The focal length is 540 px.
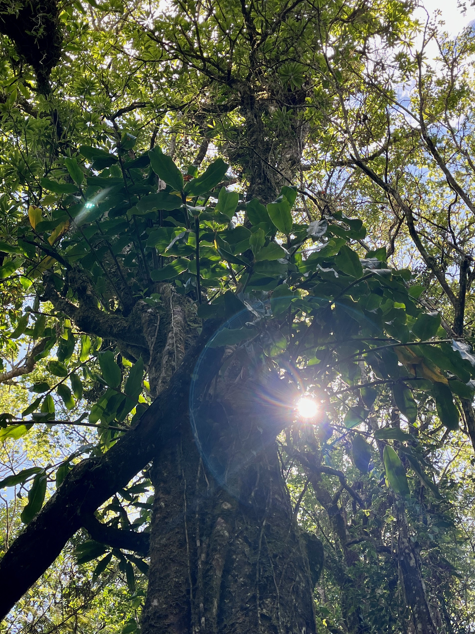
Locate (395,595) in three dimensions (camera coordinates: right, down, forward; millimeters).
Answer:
(1472, 2624, 5296)

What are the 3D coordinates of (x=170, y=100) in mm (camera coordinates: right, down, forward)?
(-588, -1890, 4658)

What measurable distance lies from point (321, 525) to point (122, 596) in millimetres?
3228

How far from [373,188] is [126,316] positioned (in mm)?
5076

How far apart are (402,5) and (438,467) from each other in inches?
202

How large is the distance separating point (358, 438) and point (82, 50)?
404 centimetres

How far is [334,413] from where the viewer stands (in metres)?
4.07

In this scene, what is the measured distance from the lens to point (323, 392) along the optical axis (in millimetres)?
2377

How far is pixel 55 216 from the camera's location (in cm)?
242

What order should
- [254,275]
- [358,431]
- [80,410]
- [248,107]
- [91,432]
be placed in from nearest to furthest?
[254,275] < [358,431] < [248,107] < [91,432] < [80,410]

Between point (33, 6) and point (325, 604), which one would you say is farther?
point (325, 604)

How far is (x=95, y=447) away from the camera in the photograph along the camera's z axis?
248 cm

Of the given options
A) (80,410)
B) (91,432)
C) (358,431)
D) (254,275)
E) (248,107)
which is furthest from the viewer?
(80,410)

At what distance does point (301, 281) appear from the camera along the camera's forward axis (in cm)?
213

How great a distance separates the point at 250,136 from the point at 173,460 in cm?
243

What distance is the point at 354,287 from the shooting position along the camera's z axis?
209 centimetres

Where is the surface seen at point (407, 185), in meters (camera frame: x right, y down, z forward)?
(2.19, -1.71, 7.18)

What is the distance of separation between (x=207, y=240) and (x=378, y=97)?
4.79m

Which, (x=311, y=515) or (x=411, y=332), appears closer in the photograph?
(x=411, y=332)

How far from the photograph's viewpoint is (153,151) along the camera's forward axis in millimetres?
1858

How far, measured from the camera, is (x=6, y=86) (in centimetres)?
409

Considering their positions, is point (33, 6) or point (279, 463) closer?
point (279, 463)

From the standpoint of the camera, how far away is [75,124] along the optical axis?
12.2 ft
